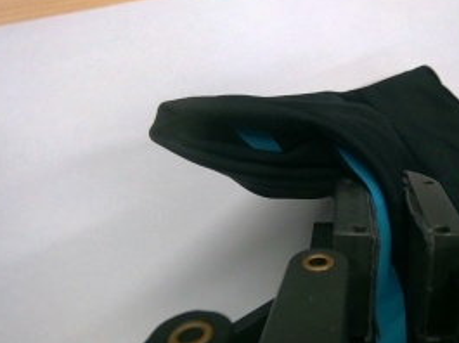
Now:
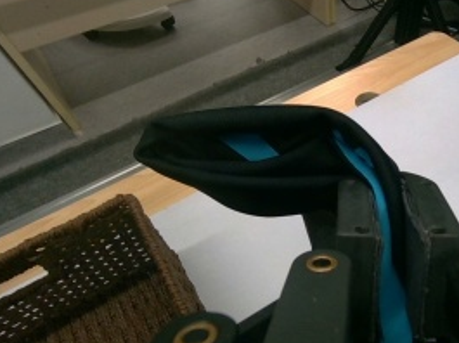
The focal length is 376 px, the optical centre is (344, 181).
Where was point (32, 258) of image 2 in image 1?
out of view
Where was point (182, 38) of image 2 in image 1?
out of view
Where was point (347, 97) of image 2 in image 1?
out of view
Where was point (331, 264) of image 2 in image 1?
on the gripper
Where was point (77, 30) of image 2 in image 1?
out of view
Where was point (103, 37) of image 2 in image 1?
out of view
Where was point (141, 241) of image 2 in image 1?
out of view
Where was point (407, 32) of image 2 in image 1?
out of view
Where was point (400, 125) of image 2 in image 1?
[392, 11]
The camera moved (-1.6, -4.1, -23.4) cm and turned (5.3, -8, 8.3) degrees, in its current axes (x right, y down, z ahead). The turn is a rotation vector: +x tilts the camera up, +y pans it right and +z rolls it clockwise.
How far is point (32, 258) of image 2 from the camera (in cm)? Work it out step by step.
Match in image 1: out of view, so can't triangulate
Depth by eye: about 30.9 cm
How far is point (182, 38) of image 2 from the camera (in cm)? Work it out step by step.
Match in image 1: out of view, so can't triangulate
Depth by eye: about 171.9 cm
